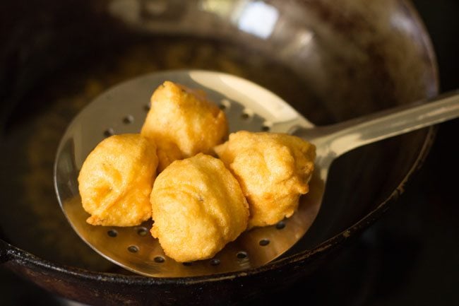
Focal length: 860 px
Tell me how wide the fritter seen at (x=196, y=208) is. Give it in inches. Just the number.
1.6

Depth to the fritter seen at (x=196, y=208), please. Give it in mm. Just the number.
345

